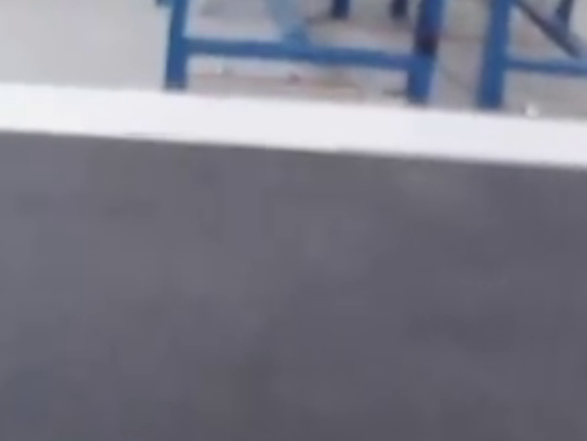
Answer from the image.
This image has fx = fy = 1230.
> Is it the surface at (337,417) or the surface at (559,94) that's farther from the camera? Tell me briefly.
It would be the surface at (559,94).
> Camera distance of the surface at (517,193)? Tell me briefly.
Around 977 mm.
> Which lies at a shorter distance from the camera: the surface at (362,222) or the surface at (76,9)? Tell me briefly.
The surface at (362,222) is closer.
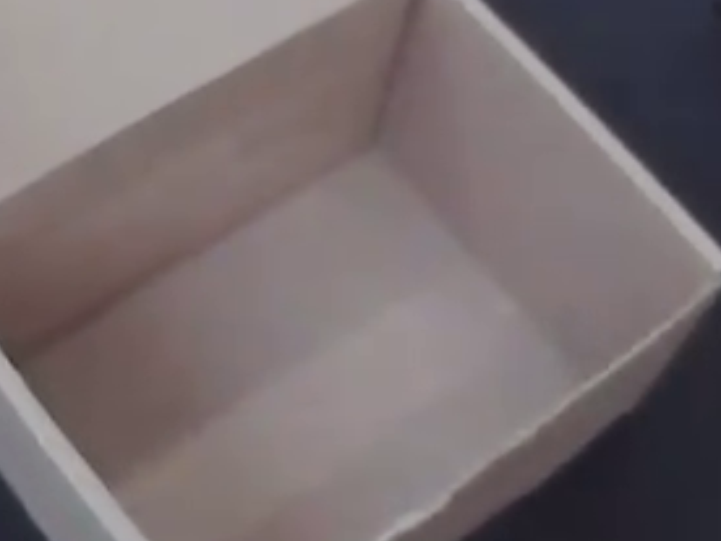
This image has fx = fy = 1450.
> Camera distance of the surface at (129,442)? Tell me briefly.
Around 418 mm.
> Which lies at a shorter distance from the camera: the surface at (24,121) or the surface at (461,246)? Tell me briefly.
The surface at (24,121) is closer.
